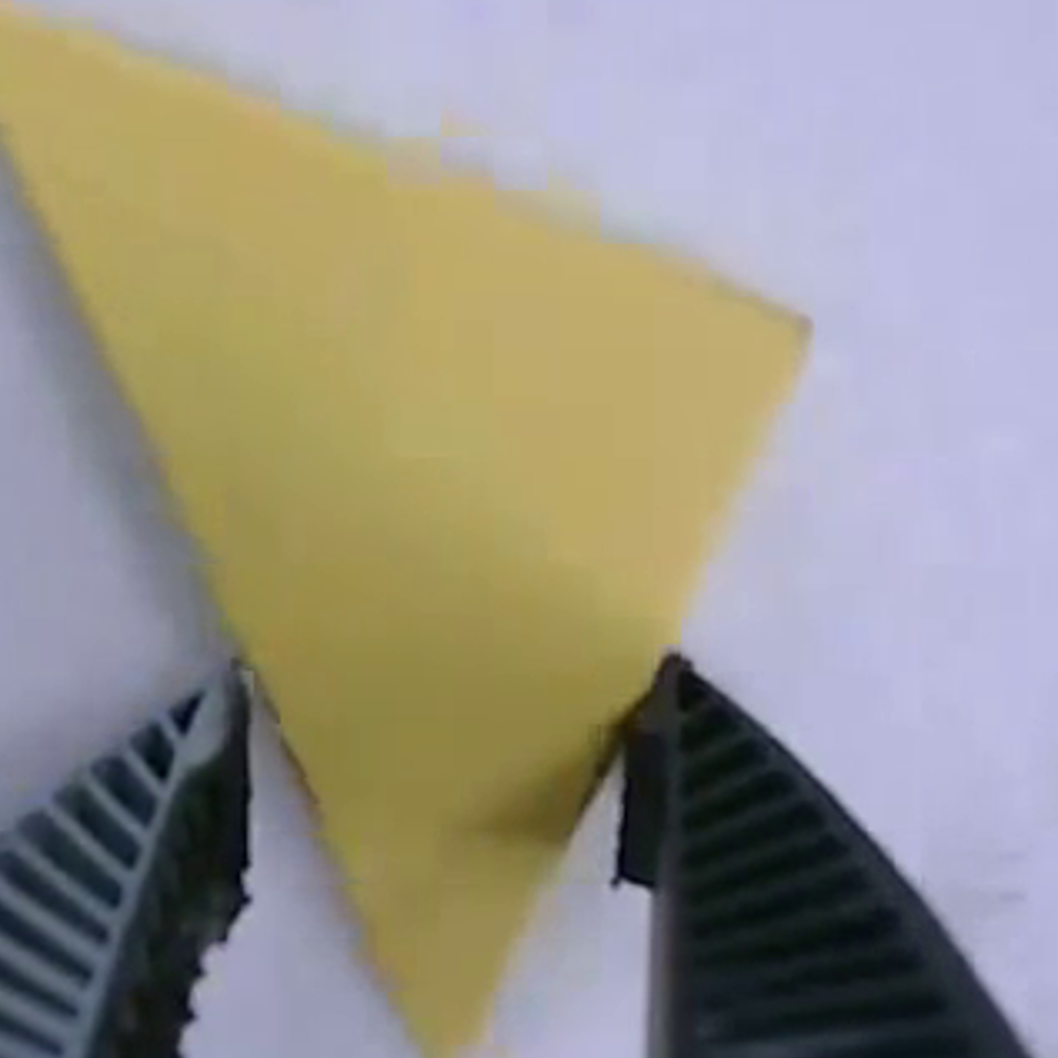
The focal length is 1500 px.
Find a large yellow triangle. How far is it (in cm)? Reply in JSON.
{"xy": [455, 425], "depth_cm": 12.1}
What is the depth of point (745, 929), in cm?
9.6
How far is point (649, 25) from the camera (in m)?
0.12
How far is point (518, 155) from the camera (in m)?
0.12
